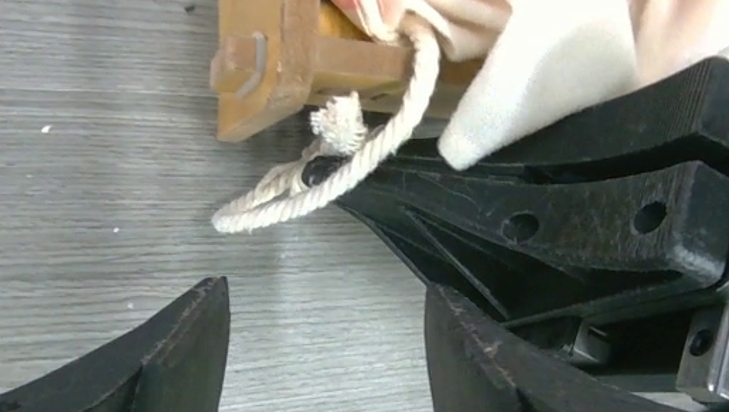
Can you tell how far the spot at (78, 10) is from the camera, in cm? Round it. Say it as you would aloud.

Twenty-three centimetres

In terms of depth, which comes first from the camera: the spot at (607, 398) or the spot at (162, 344)?

The spot at (607, 398)

Which of these two is further from the camera: the spot at (394, 95), the spot at (190, 300)?

The spot at (394, 95)

Can you tell me which is farther away, the spot at (525, 176) or the spot at (155, 34)?

The spot at (155, 34)

how far is the spot at (155, 34) from the spot at (525, 176) in real life
In cm, please. Round it. Say it as you would aloud.

Sixteen centimetres

